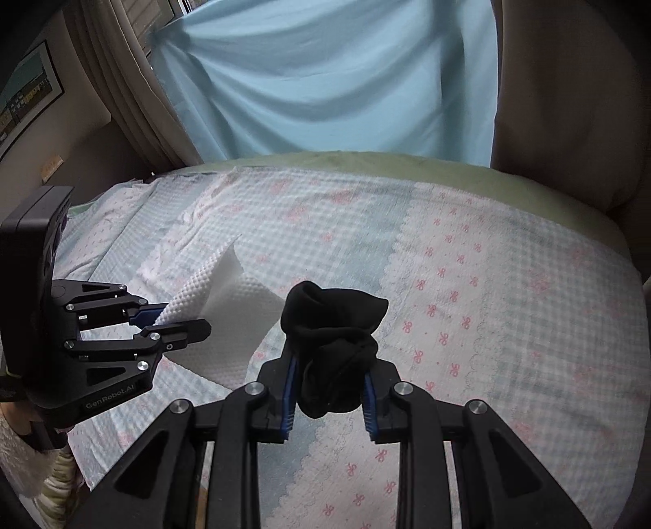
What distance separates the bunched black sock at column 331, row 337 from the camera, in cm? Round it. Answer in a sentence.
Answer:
The distance from the camera to the bunched black sock at column 331, row 337 is 9 centimeters.
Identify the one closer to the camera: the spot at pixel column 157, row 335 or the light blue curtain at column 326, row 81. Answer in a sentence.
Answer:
Of the spot at pixel column 157, row 335 and the light blue curtain at column 326, row 81, the shallower in depth is the spot at pixel column 157, row 335.
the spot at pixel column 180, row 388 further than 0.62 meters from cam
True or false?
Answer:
False.
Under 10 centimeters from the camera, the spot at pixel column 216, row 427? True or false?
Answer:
True.
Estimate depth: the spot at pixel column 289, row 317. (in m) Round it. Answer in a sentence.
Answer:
The distance between the lens and the spot at pixel column 289, row 317 is 0.09 meters.
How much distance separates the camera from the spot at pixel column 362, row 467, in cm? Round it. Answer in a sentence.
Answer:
From the viewpoint of this photo, the spot at pixel column 362, row 467 is 20 centimeters away.
